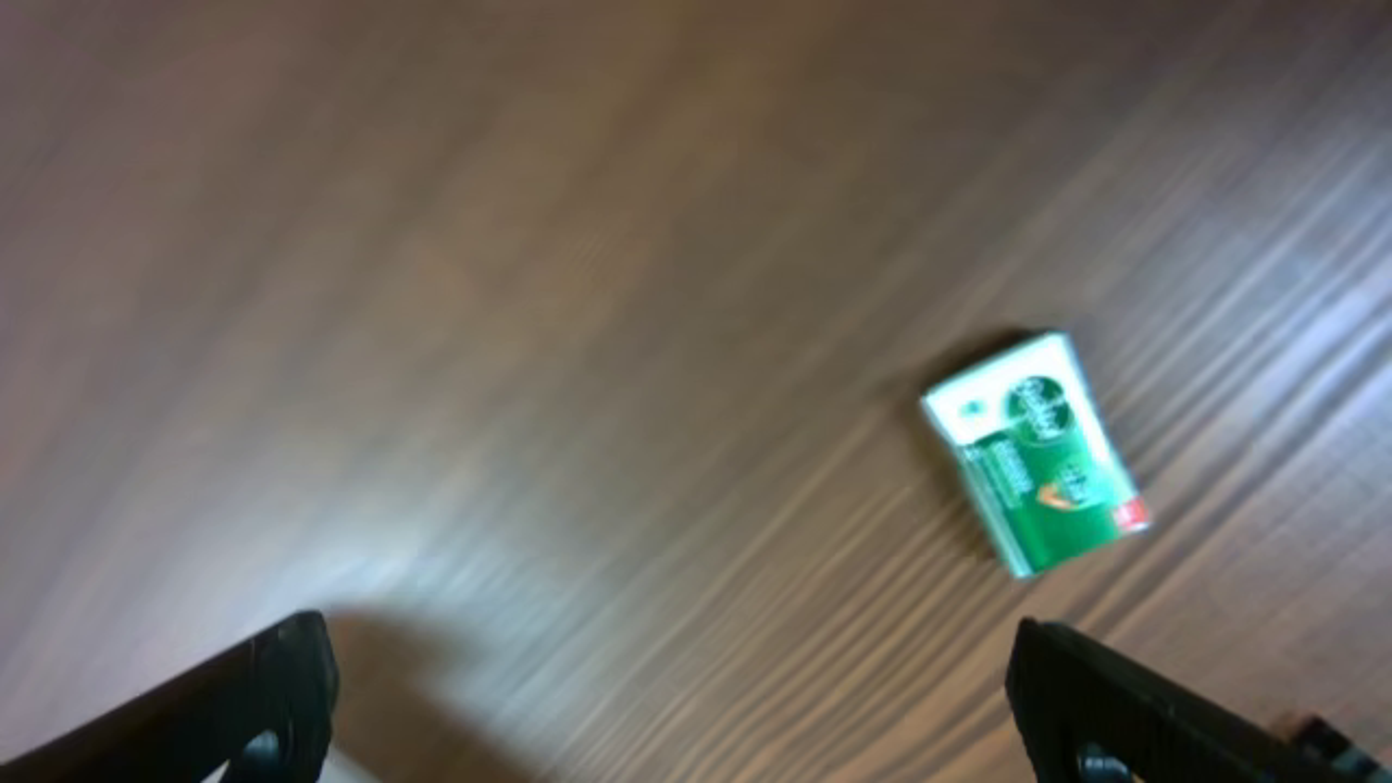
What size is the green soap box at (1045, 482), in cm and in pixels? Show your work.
True span ≈ 8.5 cm
Opposite edges: (990, 360), (1077, 552)
Apparent span = sqrt((1077 - 990)^2 + (552 - 360)^2) = 211 px
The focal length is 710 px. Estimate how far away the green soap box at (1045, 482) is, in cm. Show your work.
Depth = focal length * true span / apparent span = 710 * 8.5 / 211 = 28.6 cm
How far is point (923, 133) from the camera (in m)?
0.298
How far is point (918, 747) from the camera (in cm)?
32.6
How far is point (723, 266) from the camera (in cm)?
31.6
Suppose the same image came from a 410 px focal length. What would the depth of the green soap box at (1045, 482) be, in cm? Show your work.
Depth = focal length * true span / apparent span = 410 * 8.5 / 211 = 16.5 cm
